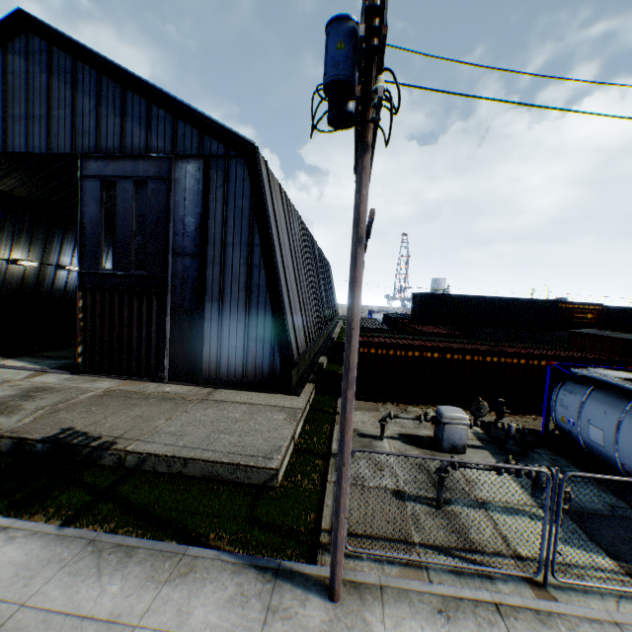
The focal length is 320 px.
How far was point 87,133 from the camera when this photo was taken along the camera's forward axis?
14992 millimetres

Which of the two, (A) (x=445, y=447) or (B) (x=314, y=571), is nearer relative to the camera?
(B) (x=314, y=571)

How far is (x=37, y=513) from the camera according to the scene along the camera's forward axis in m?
7.03

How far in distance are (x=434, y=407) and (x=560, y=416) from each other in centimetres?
493

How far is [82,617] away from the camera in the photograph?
474 cm

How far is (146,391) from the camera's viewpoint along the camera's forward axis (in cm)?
1360

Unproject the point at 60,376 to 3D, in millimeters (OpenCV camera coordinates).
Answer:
(-12098, 2878, 14977)

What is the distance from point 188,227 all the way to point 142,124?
17.1 feet

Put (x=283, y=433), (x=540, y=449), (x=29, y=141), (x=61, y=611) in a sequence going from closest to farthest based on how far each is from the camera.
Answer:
(x=61, y=611)
(x=283, y=433)
(x=540, y=449)
(x=29, y=141)

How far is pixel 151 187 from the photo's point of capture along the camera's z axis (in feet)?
47.9

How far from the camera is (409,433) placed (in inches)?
478

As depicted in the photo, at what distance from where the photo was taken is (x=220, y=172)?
47.2ft

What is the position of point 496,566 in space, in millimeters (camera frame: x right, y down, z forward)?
(3500, 4861, 6137)

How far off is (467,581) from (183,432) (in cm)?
821

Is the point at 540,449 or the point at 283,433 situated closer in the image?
the point at 283,433

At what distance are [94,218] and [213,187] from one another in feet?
19.7

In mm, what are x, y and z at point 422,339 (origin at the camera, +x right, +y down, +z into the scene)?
(5879, 1285, 17500)

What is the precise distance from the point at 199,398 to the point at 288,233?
33.3 feet

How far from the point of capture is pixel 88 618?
473 centimetres

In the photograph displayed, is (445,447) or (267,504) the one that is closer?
(267,504)

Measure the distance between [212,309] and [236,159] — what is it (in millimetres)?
6893

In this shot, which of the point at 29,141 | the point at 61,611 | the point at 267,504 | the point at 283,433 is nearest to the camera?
the point at 61,611

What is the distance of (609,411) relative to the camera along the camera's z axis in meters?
9.43
